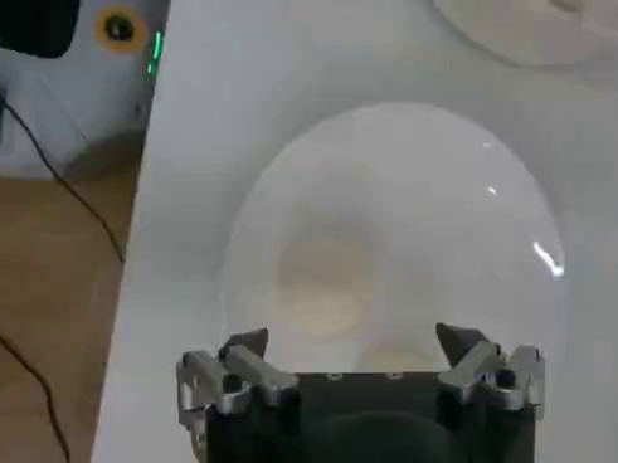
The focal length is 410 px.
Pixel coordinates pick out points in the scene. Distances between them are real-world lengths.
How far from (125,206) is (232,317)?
2.692ft

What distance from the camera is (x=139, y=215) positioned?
321 millimetres

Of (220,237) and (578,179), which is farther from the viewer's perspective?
(578,179)

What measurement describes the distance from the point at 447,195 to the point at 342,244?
0.11m

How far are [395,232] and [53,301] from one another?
936 mm

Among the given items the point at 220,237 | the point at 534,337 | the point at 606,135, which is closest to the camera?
the point at 220,237

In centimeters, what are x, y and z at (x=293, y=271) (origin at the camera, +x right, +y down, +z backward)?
(-1.2, 3.2, -33.4)

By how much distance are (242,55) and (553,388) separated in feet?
1.39

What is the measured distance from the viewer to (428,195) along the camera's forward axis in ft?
1.18

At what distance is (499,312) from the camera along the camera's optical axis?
369 millimetres

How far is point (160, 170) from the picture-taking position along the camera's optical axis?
32.5 centimetres

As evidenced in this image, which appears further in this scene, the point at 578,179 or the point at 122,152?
the point at 122,152

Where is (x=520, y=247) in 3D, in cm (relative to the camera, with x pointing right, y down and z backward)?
(19.5, 1.5, -36.6)

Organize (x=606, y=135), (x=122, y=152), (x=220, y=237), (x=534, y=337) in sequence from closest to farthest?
(x=220, y=237)
(x=534, y=337)
(x=606, y=135)
(x=122, y=152)

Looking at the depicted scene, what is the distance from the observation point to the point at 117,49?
2.580 ft

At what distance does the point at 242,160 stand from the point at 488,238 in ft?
0.76

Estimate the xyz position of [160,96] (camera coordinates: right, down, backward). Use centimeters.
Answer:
(-11.5, -10.5, -32.8)

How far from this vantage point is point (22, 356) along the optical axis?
0.97 meters

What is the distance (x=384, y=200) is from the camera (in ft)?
1.15

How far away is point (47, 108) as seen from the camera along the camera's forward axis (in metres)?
0.77

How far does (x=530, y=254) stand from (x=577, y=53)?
0.18 m

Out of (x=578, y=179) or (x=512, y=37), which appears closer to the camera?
(x=512, y=37)

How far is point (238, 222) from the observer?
0.31 m
